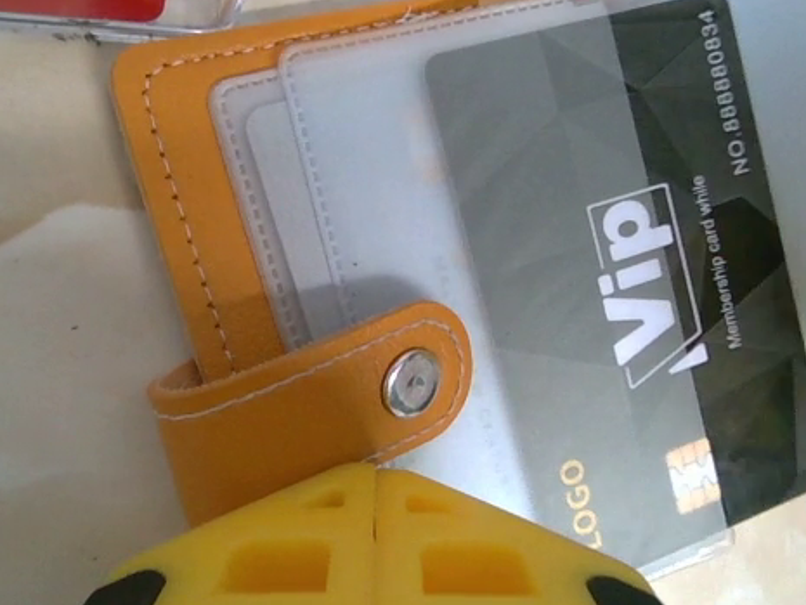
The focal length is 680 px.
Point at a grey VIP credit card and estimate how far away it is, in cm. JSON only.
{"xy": [602, 151], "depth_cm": 10.8}
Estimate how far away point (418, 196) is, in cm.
9.9
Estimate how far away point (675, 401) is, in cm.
11.2
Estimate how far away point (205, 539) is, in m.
0.070
